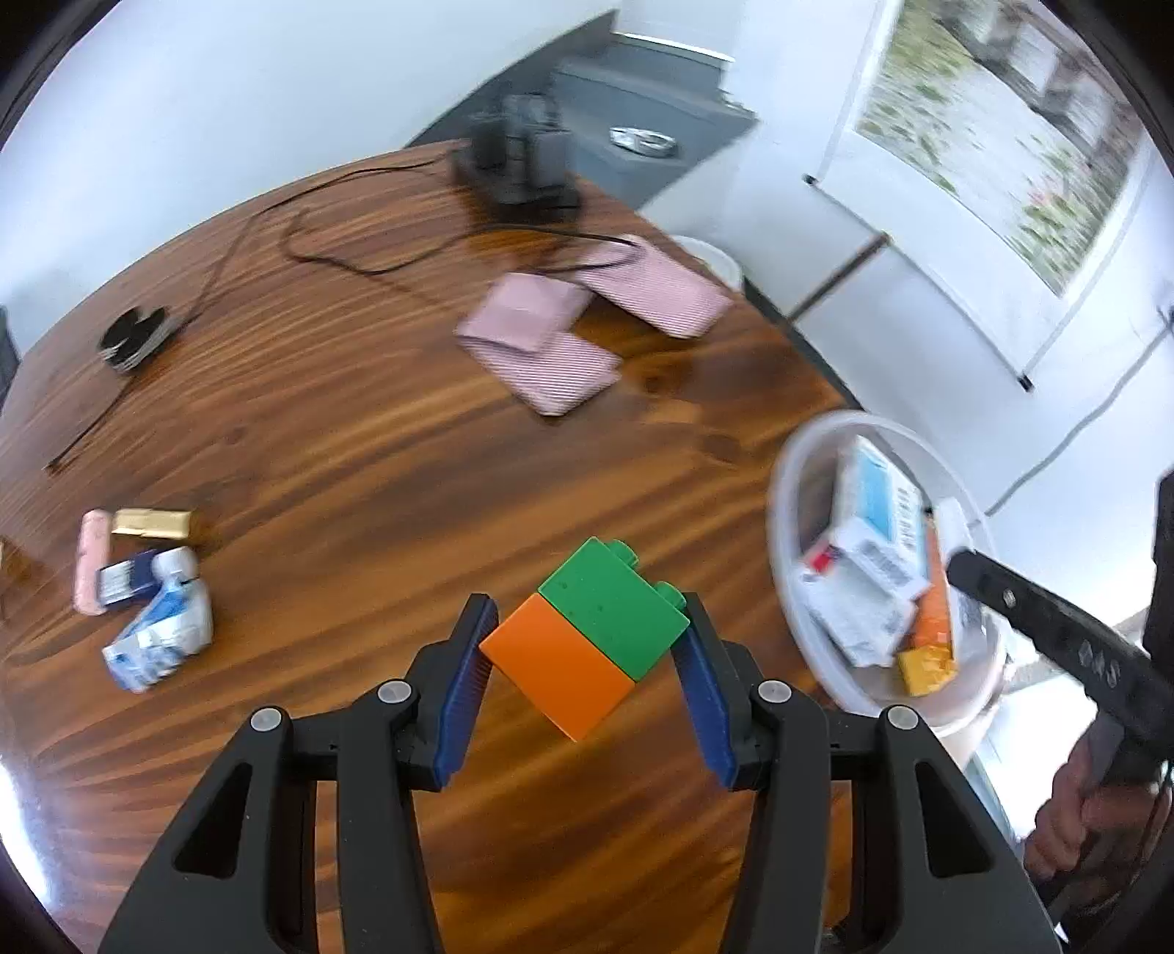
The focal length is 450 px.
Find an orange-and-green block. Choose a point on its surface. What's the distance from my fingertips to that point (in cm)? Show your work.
Where the fingertips would meet: pixel (578, 608), depth ≈ 13.1 cm
Orange-and-green block: pixel (593, 630), depth ≈ 9.3 cm
Forward = object depth - fingertip depth = 9.3 - 13.1 = -3.8 cm
Right of the fingertips ≈ 0.3 cm
Down from the fingertips ≈ -0.5 cm
Straight-line distance = sqrt(forward^2 + right^2 + down^2) = sqrt((-3.8)^2 + 0.3^2 + (-0.5)^2) = 3.8 cm
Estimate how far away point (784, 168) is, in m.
0.965
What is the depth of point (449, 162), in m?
0.497
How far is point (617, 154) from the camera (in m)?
1.016
